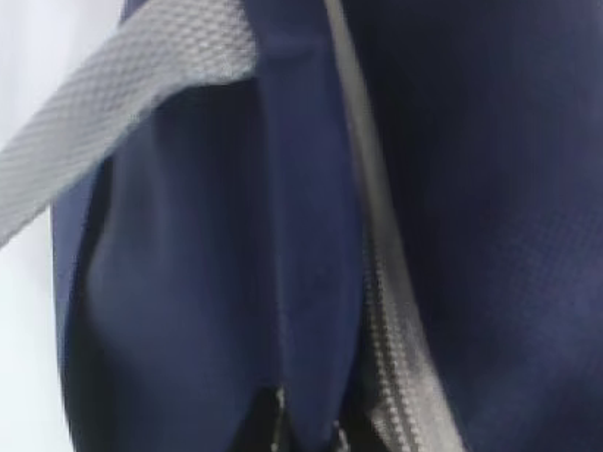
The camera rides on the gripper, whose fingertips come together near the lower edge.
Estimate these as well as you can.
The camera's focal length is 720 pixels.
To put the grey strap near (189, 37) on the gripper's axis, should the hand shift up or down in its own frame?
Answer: Up.
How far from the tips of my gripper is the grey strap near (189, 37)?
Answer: 7.6 centimetres.
